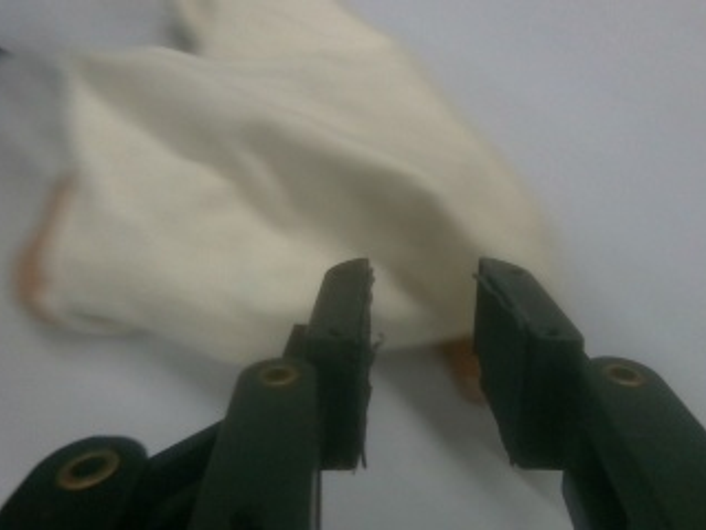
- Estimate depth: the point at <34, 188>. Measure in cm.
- 21.3 centimeters
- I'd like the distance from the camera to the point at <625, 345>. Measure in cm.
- 18.7 centimeters
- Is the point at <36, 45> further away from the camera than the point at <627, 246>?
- yep
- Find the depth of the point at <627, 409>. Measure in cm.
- 5.9 centimeters
